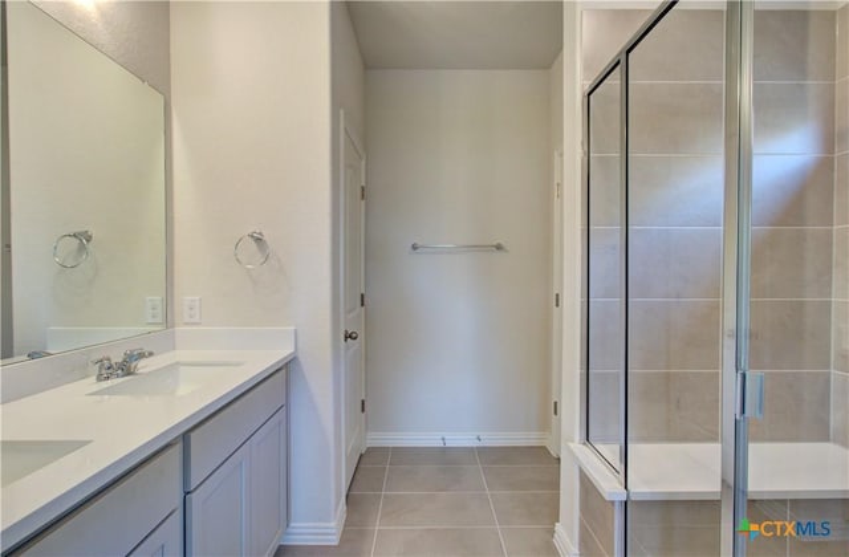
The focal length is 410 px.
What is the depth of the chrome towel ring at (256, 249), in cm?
185.5
